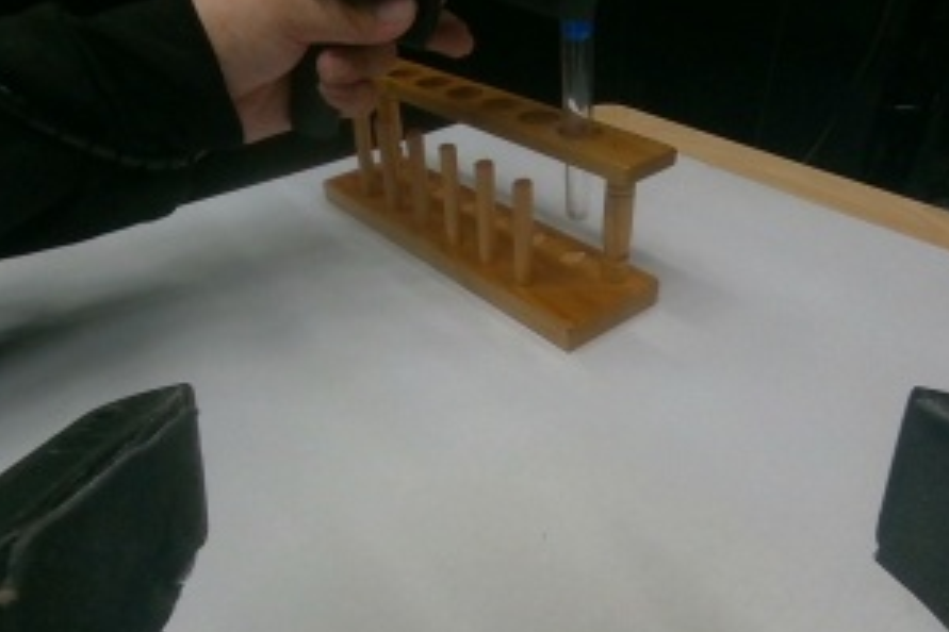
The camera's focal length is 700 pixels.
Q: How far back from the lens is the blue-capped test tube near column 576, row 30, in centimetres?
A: 31 centimetres
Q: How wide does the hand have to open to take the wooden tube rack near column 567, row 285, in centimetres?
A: 10 centimetres
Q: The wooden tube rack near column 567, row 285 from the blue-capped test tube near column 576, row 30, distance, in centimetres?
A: 12 centimetres
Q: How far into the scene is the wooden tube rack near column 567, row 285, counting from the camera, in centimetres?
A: 36 centimetres
